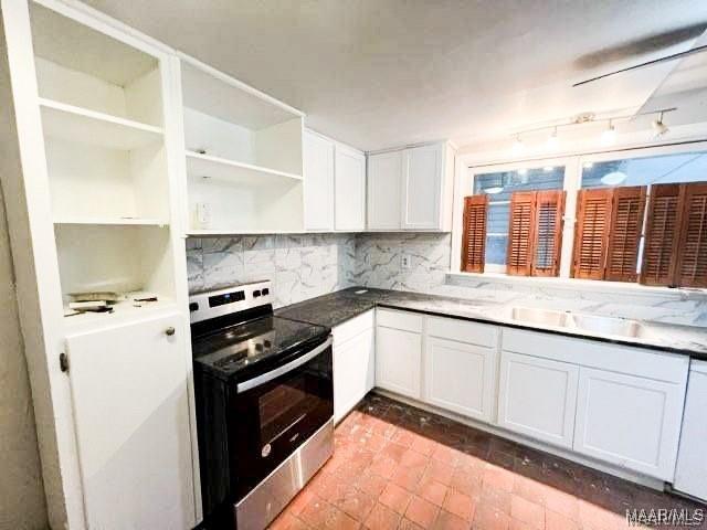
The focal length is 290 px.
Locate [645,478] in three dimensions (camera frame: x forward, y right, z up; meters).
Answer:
(1.64, 1.66, -1.22)

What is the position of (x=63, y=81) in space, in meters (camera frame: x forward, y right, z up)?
(1.17, -1.18, 0.75)

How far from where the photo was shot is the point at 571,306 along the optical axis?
2172 mm

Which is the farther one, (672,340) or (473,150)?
(473,150)

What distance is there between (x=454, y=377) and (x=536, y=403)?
1.68 feet

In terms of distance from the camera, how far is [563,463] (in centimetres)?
181

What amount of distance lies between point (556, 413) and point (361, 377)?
1294 millimetres

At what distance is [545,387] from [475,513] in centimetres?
83

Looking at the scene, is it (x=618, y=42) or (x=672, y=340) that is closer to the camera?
(x=618, y=42)

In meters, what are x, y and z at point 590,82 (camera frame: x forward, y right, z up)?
(1.40, 1.15, 0.89)

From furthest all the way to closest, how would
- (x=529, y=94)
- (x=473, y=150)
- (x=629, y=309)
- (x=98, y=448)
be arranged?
(x=473, y=150) → (x=629, y=309) → (x=529, y=94) → (x=98, y=448)

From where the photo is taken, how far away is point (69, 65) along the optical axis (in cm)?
116

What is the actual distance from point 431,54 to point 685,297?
218cm

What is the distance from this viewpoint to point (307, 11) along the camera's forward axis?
37.7 inches

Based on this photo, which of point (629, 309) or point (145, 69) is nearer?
point (145, 69)

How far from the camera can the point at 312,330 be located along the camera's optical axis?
5.53 feet

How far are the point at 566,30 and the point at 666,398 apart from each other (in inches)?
71.8

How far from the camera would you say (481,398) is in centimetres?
203

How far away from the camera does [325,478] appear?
1700mm

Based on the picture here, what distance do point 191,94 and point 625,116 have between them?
2.51m

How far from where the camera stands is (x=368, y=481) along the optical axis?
1.68 metres

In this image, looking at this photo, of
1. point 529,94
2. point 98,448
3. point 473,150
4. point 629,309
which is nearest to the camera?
point 98,448

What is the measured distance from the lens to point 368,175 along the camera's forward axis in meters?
2.69
